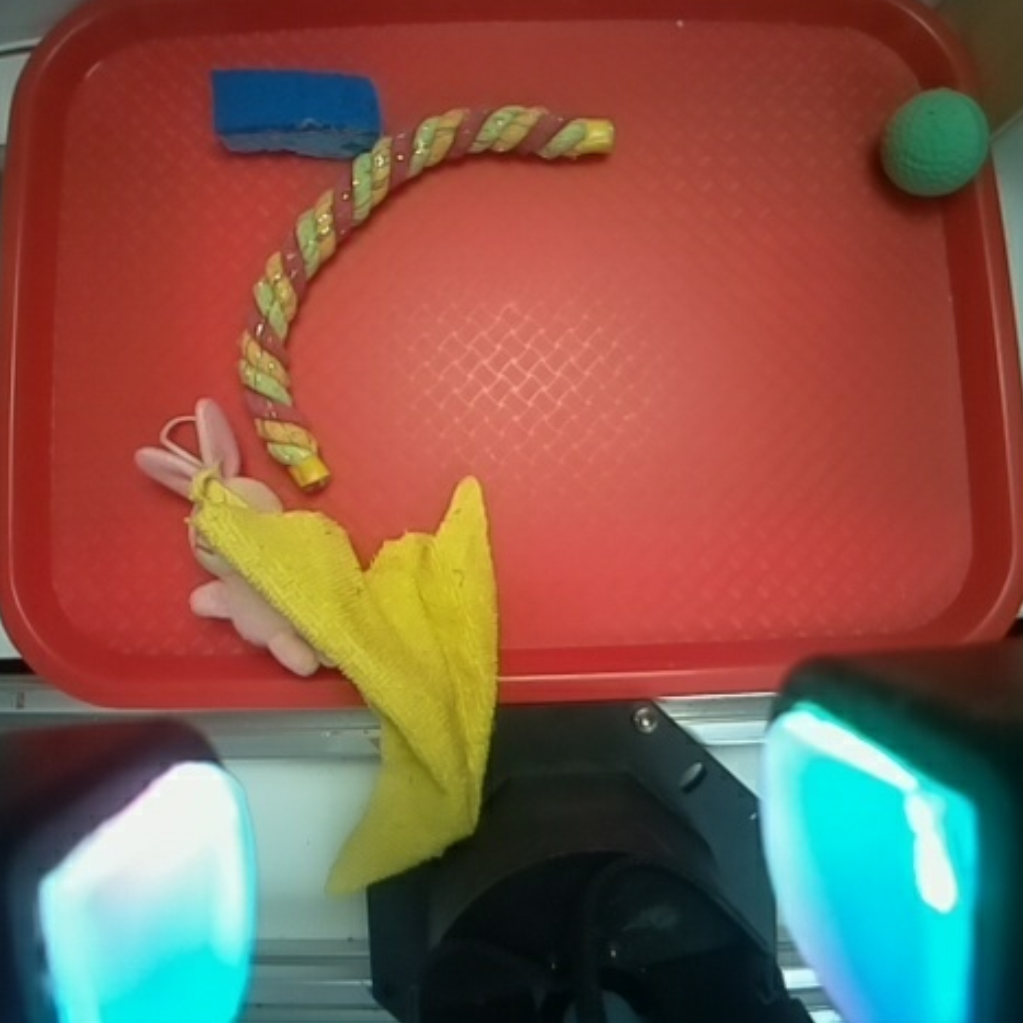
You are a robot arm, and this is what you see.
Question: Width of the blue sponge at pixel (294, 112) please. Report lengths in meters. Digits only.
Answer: 0.033

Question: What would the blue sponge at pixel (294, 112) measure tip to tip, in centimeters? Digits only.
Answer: 6.7

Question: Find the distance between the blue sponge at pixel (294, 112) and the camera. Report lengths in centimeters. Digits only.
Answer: 28.1

